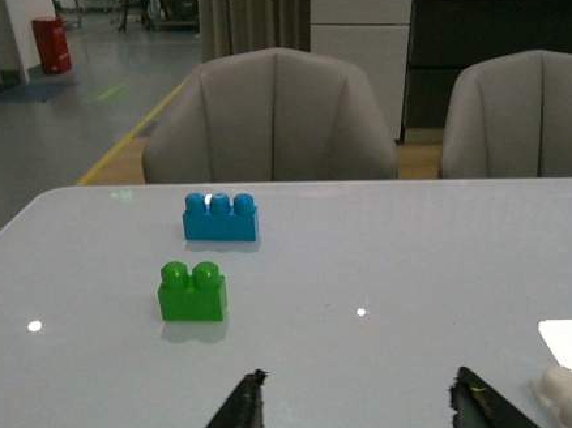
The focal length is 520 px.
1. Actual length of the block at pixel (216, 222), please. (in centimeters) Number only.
9.7
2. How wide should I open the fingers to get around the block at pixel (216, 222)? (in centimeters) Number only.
6.2
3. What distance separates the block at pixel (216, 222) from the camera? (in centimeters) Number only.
68.6
